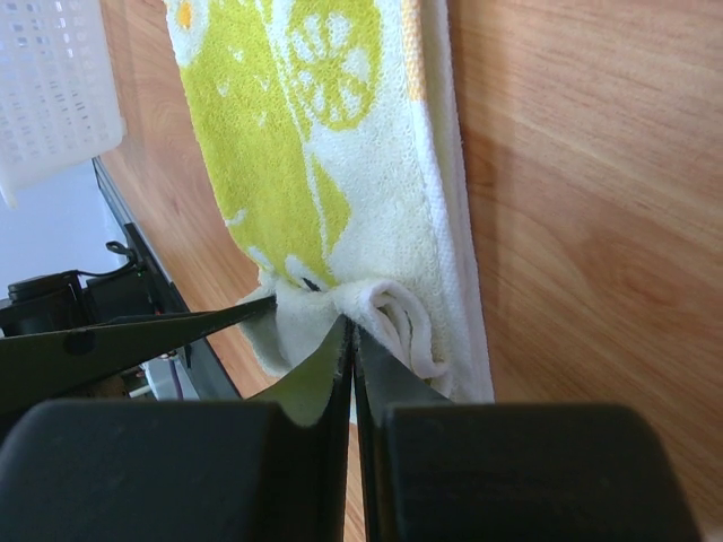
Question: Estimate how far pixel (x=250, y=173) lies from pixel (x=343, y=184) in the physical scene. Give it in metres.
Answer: 0.058 metres.

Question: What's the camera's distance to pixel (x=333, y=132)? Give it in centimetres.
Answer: 11.9 centimetres.

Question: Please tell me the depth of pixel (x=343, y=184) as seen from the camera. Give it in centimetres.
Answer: 12.3 centimetres.

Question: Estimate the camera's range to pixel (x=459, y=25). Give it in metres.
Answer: 0.093 metres.

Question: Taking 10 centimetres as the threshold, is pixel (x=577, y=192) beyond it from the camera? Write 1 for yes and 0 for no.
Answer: 0

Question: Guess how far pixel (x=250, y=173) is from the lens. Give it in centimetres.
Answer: 16.6 centimetres.

